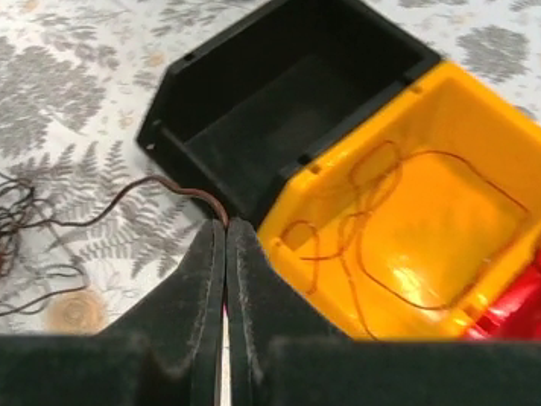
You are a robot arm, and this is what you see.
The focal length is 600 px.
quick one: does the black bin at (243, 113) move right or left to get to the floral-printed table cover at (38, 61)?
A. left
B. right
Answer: A
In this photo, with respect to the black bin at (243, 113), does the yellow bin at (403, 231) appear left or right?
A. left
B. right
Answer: B
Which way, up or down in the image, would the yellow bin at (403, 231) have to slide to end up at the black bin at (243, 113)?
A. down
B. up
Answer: B
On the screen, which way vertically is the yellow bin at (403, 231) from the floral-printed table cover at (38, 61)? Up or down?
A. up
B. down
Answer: B
